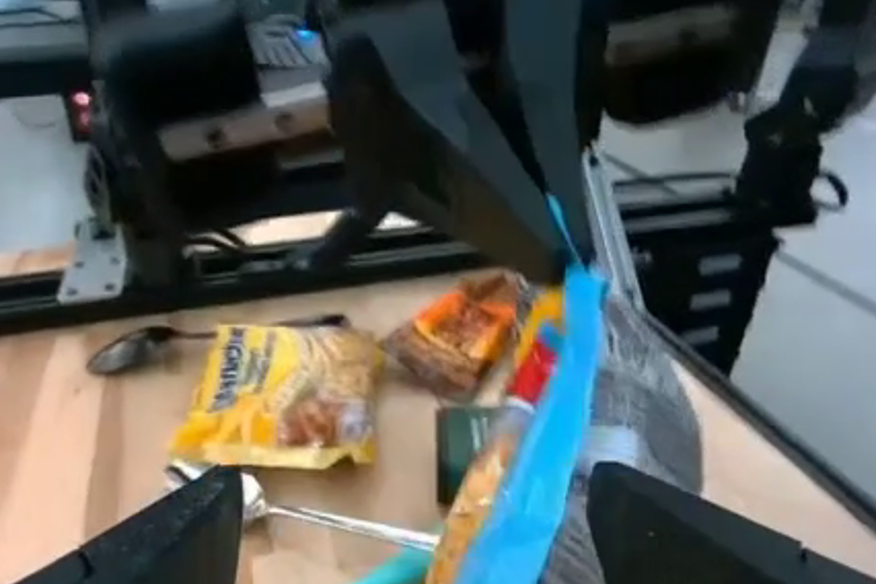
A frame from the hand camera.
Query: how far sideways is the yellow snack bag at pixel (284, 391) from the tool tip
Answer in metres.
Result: It's 0.055 m left.
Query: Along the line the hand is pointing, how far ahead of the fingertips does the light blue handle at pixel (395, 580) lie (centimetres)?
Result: Approx. 16.7 cm.
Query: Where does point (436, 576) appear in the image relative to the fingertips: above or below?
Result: Point (436, 576) appears below the fingertips in the image.
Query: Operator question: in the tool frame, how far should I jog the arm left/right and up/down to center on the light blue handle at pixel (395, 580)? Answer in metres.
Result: It's 0.008 m right and 0.145 m down in the gripper's frame.
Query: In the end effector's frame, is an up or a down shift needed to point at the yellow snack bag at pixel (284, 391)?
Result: In gripper coordinates, pointing straight at the yellow snack bag at pixel (284, 391) requires the gripper to move down.
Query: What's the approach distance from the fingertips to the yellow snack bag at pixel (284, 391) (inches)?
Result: 10.9 in in the pointing direction.
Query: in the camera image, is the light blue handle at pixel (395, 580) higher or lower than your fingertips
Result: The light blue handle at pixel (395, 580) is lower in the camera image.
